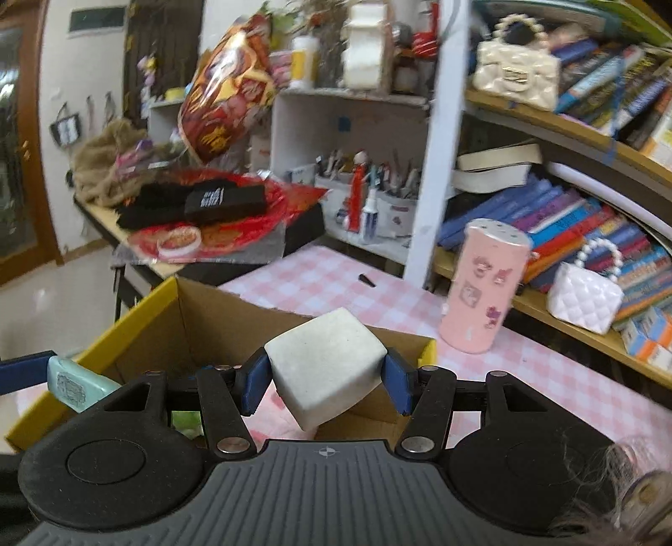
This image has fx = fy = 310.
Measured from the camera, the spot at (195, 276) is 18in away.
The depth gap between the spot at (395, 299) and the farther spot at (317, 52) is 3in.
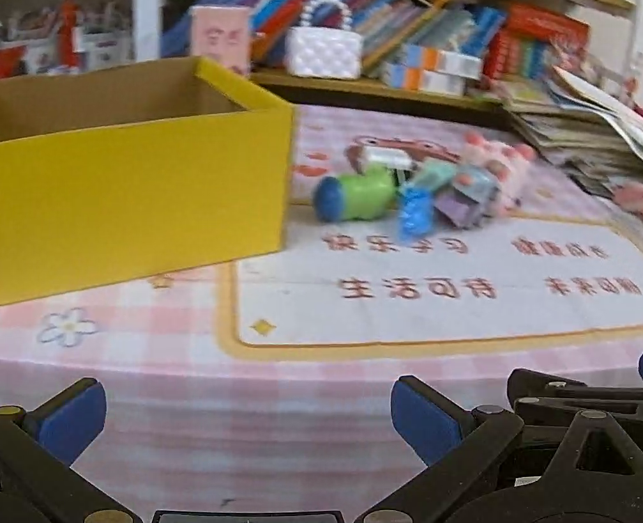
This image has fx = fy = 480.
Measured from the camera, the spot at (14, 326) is 10in away.
